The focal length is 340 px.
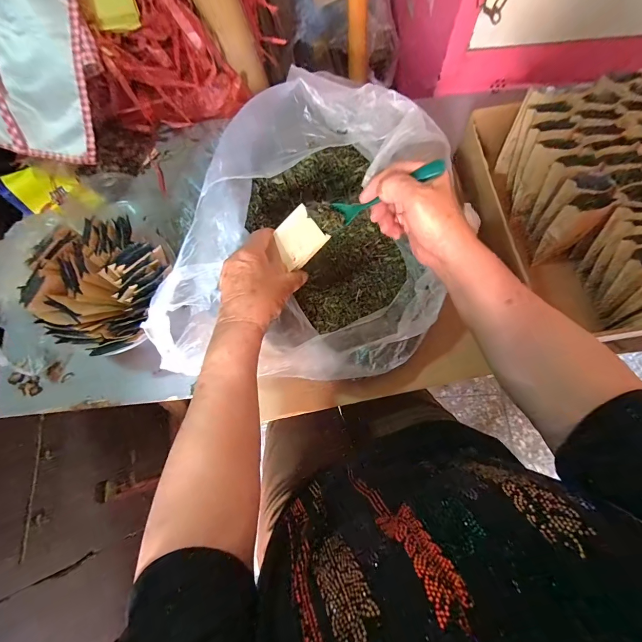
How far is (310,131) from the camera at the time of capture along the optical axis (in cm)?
42.4

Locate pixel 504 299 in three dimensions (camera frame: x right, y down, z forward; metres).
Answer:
(0.162, -0.018, 0.300)

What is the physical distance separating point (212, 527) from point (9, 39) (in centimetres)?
59.3

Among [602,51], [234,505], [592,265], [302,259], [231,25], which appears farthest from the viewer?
[602,51]

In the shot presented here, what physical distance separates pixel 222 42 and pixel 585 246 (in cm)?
59.8

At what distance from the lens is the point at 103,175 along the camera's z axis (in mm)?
506

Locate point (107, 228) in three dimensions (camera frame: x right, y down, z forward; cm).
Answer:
(-24.8, -10.6, 39.0)

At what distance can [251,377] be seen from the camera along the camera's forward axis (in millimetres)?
306

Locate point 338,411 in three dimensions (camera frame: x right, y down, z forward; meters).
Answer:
(0.028, 0.145, 0.533)

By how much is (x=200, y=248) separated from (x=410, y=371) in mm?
304

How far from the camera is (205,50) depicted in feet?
1.590

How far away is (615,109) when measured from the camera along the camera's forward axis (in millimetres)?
429

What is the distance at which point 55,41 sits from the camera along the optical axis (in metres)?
0.415

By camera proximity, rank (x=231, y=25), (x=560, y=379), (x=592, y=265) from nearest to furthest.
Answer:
(x=560, y=379) < (x=592, y=265) < (x=231, y=25)

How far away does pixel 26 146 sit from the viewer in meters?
0.454

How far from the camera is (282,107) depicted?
0.412m

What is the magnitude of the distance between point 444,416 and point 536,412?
8.79 inches

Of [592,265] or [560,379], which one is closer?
[560,379]

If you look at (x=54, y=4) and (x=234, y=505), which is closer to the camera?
(x=234, y=505)

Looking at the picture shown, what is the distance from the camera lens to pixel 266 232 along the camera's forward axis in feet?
1.251

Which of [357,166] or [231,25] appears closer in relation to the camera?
[357,166]

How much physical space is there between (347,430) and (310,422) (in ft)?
0.205

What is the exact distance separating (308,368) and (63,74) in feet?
1.577
